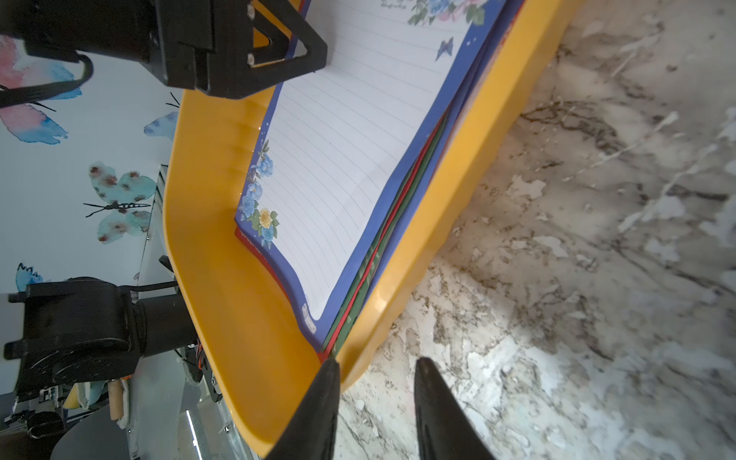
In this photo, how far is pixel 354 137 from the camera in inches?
6.76

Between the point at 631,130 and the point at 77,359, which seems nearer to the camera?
the point at 631,130

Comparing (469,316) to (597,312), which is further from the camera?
(469,316)

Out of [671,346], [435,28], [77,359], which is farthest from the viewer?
[77,359]

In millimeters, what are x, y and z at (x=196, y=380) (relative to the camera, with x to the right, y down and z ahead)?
(-235, 192, 348)

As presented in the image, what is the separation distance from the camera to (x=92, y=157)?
1.381ft

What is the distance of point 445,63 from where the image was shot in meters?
0.14

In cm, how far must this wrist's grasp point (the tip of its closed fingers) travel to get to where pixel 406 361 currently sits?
7.9

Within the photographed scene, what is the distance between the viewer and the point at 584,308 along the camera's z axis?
4.45 inches

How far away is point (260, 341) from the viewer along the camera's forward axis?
183 mm

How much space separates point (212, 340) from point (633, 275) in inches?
9.04

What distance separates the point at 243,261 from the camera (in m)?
0.24

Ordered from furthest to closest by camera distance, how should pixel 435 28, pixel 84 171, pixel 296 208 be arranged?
pixel 84 171
pixel 296 208
pixel 435 28

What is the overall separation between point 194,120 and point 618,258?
291 millimetres

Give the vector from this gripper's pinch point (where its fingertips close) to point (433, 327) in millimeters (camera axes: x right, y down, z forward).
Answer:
(38, 5, 60)

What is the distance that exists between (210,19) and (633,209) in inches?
7.91

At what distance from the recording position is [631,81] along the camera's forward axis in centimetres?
10.6

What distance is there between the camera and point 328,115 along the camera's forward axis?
0.616 ft

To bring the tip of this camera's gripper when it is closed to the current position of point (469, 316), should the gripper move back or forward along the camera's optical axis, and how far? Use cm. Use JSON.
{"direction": "forward", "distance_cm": 4.7}

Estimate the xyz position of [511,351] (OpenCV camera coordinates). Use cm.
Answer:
(7.1, 5.8, 13.0)

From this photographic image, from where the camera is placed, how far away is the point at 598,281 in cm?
11.0

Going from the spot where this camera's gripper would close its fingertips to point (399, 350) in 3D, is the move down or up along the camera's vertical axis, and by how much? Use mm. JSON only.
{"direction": "down", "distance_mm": 24}

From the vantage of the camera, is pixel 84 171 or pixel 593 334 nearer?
pixel 593 334

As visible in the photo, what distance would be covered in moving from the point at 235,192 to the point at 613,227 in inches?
11.28

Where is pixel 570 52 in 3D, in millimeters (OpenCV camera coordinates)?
(92, -75, 118)

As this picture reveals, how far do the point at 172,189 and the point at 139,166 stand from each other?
34.9 cm

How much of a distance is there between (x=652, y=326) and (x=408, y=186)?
0.382 ft
